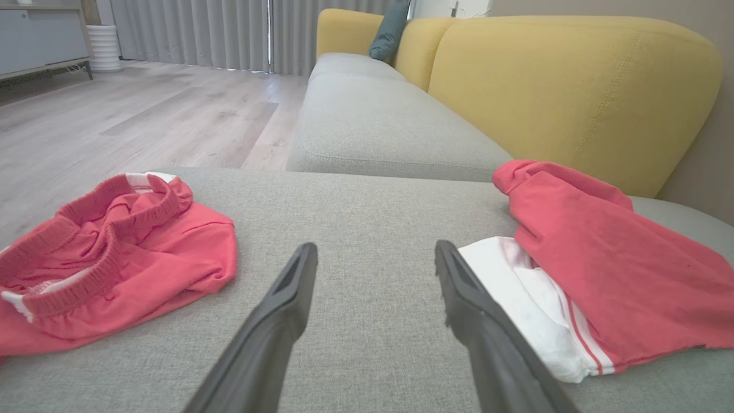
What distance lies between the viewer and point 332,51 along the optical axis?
268.4cm

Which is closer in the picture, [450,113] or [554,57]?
[554,57]

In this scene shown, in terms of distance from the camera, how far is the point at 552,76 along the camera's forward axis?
27.95 inches

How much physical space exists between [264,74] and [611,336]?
3.790 meters

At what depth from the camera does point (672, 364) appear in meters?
0.215

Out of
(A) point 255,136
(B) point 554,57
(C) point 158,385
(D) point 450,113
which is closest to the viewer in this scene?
(C) point 158,385

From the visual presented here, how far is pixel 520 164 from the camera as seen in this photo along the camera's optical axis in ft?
1.215

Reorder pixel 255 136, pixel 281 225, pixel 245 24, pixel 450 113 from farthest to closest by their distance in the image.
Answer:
pixel 245 24 → pixel 255 136 → pixel 450 113 → pixel 281 225

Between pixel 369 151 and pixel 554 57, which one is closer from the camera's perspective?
pixel 369 151

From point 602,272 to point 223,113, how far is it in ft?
7.004

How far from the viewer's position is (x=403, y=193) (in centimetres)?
41.7

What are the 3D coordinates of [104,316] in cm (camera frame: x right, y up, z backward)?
(-17.8, -7.4, -19.4)

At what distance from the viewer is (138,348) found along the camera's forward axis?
19.0cm

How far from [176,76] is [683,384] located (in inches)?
138.12

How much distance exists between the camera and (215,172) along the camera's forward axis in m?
0.435

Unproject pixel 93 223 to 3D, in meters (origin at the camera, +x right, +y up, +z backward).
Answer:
(-0.231, -0.014, -0.248)

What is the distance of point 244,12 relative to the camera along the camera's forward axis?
320.5 centimetres

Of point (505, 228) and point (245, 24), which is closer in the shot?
point (505, 228)

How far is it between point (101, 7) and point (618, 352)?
4273 mm

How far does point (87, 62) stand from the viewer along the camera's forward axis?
91.79 inches

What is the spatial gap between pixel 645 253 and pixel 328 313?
11.85 inches

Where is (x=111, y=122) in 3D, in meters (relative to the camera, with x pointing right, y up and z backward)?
(-1.359, 0.448, -1.595)

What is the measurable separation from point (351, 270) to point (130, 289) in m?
0.164
